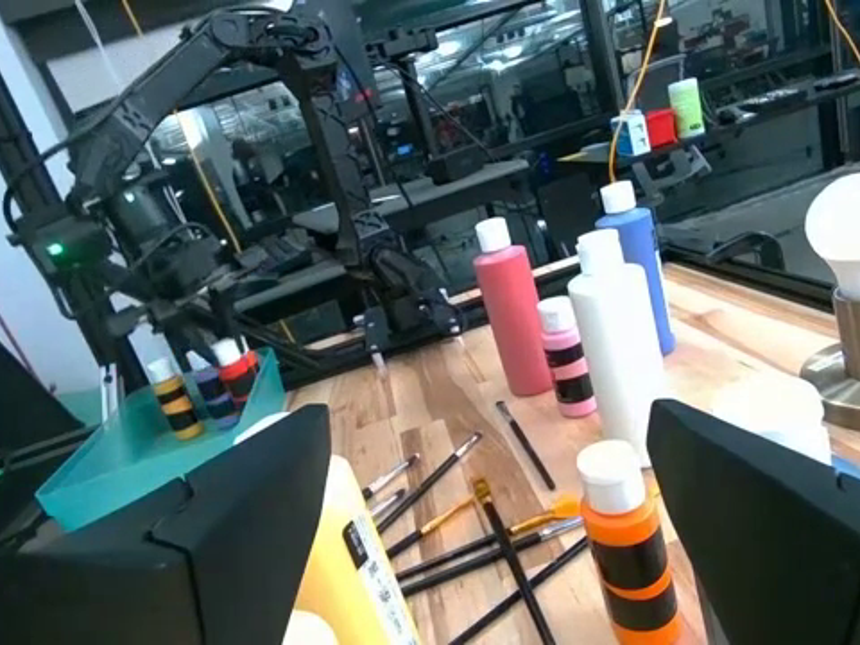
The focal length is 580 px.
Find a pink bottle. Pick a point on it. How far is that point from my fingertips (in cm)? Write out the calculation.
Where the fingertips would meet: pixel (503, 422), depth: about 10.9 cm
Pink bottle: pixel (507, 285), depth: about 51.7 cm
Ahead = object depth - fingertip depth = 51.7 - 10.9 = 40.8 cm
Right of the fingertips: about 4.4 cm
Down from the fingertips: about -5.2 cm
Total distance = sqrt(ahead^2 + right^2 + down^2) = sqrt(40.8^2 + 4.4^2 + (-5.2)^2) = 41.4 cm
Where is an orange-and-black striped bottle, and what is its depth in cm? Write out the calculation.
Position in the image: (619, 507)
Edges: (591, 553), (661, 535)
Apparent size = sqrt((661 - 591)^2 + (553 - 535)^2) = 72 px
Real size: about 3.2 cm
Depth = focal length * real size / apparent size = 580 * 3.2 / 72 = 25.8 cm
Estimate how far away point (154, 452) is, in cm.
69.5
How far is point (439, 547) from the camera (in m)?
0.39
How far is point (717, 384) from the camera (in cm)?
47.4
